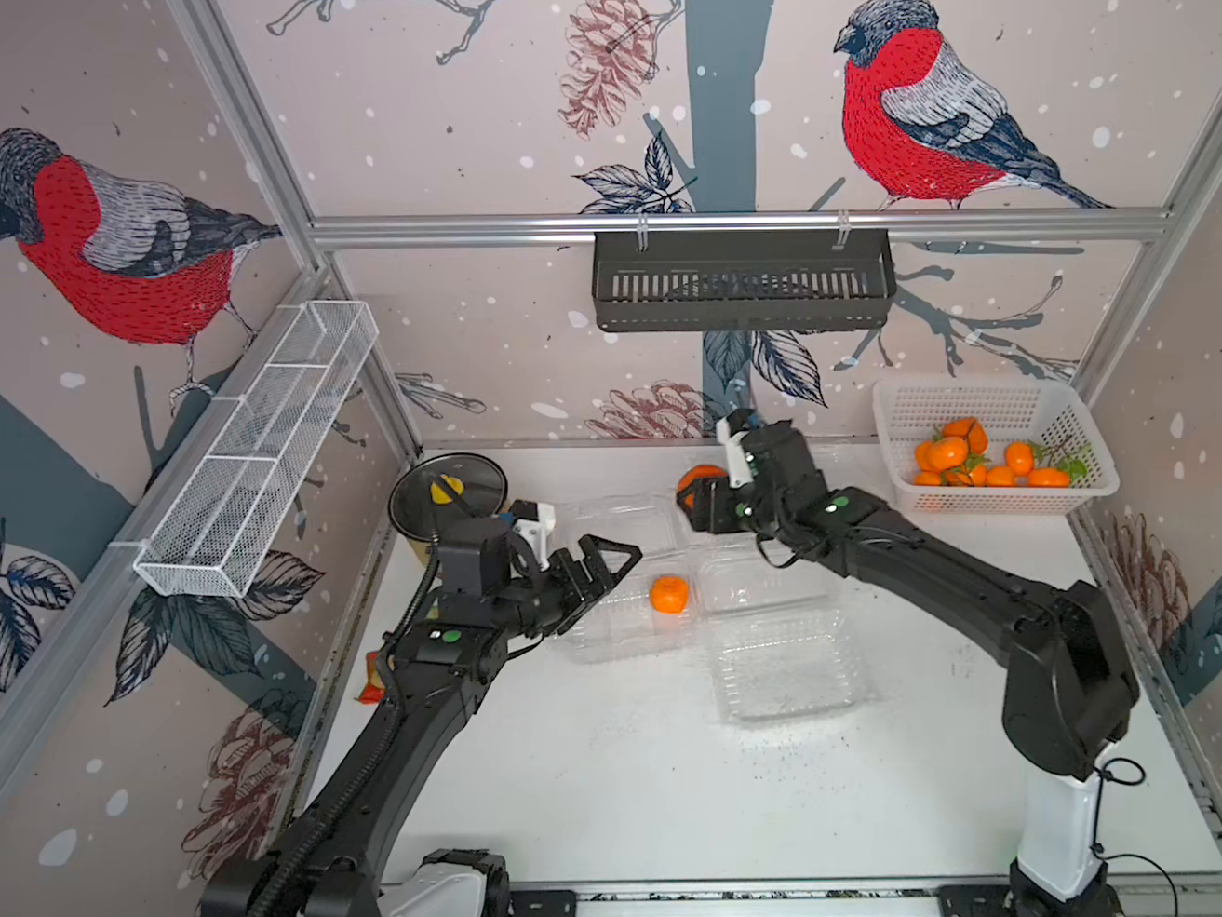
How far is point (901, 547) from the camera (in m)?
0.603
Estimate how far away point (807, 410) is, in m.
1.240
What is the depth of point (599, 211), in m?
0.965
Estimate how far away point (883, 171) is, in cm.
92.4
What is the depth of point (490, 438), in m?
1.263
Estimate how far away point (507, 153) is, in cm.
90.0
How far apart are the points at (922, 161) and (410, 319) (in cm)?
80.3
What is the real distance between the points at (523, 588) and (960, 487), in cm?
74.1
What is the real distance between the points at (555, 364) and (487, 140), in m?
0.360
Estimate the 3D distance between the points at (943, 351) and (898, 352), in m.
0.076
